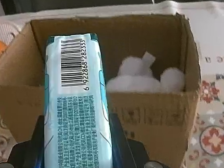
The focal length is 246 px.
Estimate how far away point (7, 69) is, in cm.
31.1
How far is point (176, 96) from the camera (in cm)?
19.7
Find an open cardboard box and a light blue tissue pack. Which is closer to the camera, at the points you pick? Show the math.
Open cardboard box: pixel (153, 114), depth ≈ 21.7 cm
Light blue tissue pack: pixel (75, 107), depth ≈ 9.4 cm
Comparison: 9.4 < 21.7
Closer to the camera: light blue tissue pack
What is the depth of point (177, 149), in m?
0.24
